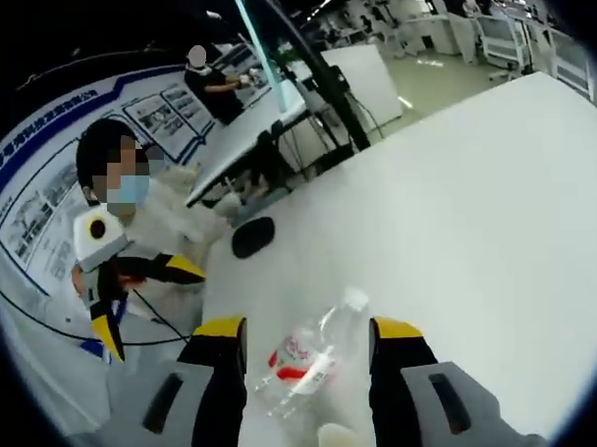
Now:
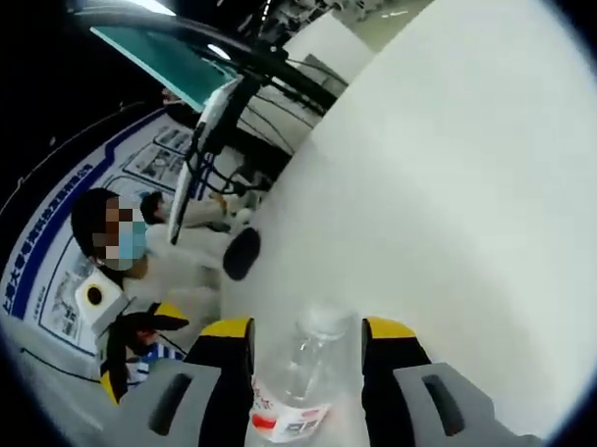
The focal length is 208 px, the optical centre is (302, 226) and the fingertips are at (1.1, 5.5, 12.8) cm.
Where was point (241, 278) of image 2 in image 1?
[245, 258]
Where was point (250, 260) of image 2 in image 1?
[261, 244]
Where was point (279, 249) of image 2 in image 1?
[291, 243]
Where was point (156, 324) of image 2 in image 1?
[160, 275]
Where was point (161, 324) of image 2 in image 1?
[168, 276]
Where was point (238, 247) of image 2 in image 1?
[251, 230]
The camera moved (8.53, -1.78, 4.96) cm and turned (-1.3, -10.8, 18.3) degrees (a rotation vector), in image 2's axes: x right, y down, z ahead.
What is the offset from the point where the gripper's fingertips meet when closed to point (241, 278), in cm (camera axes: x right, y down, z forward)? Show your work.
In image 1: (245, 258)
Lens distortion: small
Without the rotation = (245, 258) rotated by (1.3, 10.8, -18.3) degrees = (297, 262)
Shift in x = 297 - 241 = 56 px
Pixels from centre = 297 - 302 = -5 px
Depth = (focal length × move right - pixels from centre × move ahead) / shift = (208 × 8.53 - (-5) × 4.96) / 56 = (1774.24 - (-24.8)) / 56 = 1799.04 / 56 = 32.1 cm
Right of the camera ≈ -10.0 cm
Down from the camera ≈ 8.6 cm
Offset = (right, down, depth) - fingertips = (-10.0, 8.6, 32.1) - (1.1, 5.5, 12.8) = (-11.1, 3.1, 19.3) cm
Between the fingers? no
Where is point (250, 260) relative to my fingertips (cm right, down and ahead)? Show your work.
In image 1: (261, 244)
Lens distortion: small
Without the rotation = (261, 244) rotated by (1.3, 10.8, -18.3) degrees = (307, 245)
Shift in x = 307 - 250 = 57 px
Pixels from centre = 307 - 302 = 5 px
Depth = (focal length × move right - pixels from centre × move ahead) / shift = (208 × 8.53 - 5 × 4.96) / 57 = (1774.24 - 24.8) / 57 = 1749.44 / 57 = 30.7 cm
Right of the camera ≈ -7.9 cm
Down from the camera ≈ 5.2 cm
Offset = (right, down, depth) - fingertips = (-7.9, 5.2, 30.7) - (1.1, 5.5, 12.8) = (-9.0, -0.3, 17.9) cm
Between the fingers? no
